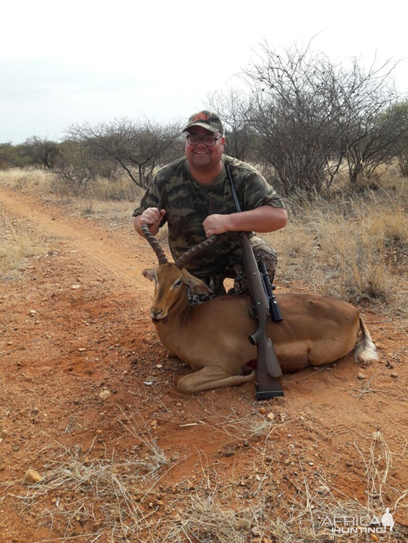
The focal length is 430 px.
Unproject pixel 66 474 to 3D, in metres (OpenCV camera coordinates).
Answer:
(-0.85, 1.26, 2.63)

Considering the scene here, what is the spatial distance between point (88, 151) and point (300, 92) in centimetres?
1204

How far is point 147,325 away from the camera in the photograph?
16.1 feet

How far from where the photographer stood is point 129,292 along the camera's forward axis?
6.02 meters

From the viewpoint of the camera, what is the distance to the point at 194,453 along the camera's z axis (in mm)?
2793

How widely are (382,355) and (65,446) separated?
2822 millimetres

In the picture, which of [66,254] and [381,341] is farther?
[66,254]

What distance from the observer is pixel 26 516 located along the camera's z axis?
2.39 m

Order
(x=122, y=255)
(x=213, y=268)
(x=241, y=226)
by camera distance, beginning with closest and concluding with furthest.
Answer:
(x=241, y=226) < (x=213, y=268) < (x=122, y=255)

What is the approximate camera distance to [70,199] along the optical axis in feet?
54.9

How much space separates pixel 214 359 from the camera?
3.64 metres

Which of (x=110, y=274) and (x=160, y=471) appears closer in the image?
(x=160, y=471)

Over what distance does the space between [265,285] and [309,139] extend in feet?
25.2

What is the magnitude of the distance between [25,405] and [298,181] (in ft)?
29.2

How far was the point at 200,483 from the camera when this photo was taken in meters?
2.52

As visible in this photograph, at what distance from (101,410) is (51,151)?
3159cm

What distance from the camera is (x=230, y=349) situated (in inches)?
144

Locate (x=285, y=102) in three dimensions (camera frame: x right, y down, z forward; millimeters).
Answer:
(2041, -4239, 10664)

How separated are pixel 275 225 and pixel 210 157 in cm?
87

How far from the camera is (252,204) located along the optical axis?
392 centimetres

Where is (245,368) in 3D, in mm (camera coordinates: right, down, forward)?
(357, 832, 3652)

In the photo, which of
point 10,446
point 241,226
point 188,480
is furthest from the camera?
point 241,226

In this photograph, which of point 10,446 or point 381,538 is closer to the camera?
point 381,538
